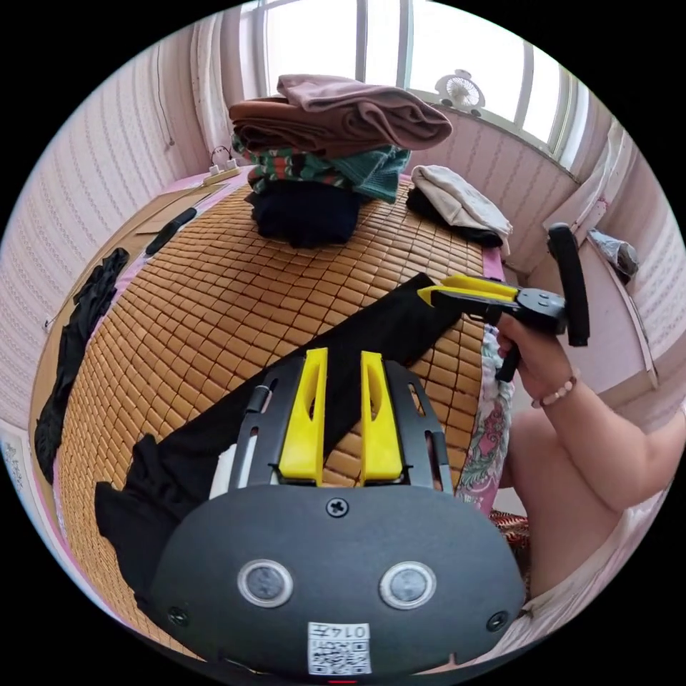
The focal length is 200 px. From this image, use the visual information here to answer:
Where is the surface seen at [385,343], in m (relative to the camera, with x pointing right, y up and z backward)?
(0.055, 0.009, -0.268)

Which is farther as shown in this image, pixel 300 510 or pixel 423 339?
pixel 423 339

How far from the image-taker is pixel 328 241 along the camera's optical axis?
0.37m

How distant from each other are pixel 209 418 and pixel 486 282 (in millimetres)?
397

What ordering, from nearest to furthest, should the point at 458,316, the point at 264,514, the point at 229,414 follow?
the point at 264,514
the point at 229,414
the point at 458,316

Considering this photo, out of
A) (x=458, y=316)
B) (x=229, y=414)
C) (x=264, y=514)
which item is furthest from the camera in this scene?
(x=458, y=316)

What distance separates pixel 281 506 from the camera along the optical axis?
44mm

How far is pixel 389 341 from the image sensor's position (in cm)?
27.0

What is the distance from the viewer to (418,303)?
0.30 m

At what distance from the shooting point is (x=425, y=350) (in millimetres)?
270

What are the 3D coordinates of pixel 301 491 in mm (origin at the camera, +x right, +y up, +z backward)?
(-12, -41, -49)

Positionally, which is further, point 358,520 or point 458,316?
point 458,316

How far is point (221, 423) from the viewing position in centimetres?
21.9

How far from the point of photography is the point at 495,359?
0.866 feet

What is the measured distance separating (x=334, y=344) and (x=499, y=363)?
25.7cm

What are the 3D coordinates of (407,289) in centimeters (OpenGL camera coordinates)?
(10.4, 10.0, -31.4)

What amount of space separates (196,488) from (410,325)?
370 mm

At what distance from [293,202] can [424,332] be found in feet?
1.19

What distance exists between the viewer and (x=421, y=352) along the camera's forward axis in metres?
0.27

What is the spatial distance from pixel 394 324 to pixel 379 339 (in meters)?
0.03

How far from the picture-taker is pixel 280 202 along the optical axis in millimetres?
342
